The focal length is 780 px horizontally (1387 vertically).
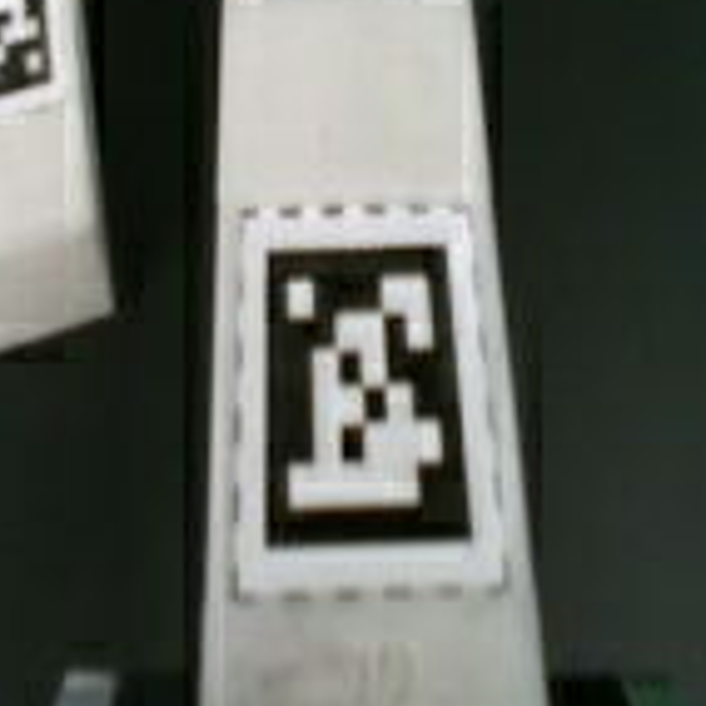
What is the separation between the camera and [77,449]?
0.599 ft

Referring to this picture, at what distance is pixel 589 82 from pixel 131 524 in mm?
141

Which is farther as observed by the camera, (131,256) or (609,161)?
(609,161)

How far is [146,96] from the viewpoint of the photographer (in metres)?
0.203

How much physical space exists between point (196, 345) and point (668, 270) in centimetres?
12.5

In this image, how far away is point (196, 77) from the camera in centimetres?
20.6

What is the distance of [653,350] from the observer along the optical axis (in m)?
0.209

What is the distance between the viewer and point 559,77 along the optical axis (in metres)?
0.222

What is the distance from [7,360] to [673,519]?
0.538 ft

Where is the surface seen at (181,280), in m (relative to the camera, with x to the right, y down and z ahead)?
(-0.043, -0.010, 0.194)

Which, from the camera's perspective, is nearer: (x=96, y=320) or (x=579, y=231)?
(x=96, y=320)

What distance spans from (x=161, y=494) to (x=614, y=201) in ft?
0.417

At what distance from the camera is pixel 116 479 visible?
18.3 centimetres

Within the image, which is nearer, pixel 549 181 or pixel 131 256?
pixel 131 256

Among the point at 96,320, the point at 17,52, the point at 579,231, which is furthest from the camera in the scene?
the point at 579,231

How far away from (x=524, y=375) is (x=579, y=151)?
0.042m

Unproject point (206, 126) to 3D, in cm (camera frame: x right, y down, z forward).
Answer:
(-3.9, -3.4, 20.4)

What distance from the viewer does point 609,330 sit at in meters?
0.208

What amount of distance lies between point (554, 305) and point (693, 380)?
0.037 meters

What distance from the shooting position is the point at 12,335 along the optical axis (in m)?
0.180

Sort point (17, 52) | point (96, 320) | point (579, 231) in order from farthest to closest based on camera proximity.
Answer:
1. point (579, 231)
2. point (96, 320)
3. point (17, 52)

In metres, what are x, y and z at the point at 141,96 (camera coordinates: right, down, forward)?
(-0.056, -0.038, 0.203)

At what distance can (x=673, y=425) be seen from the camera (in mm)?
205
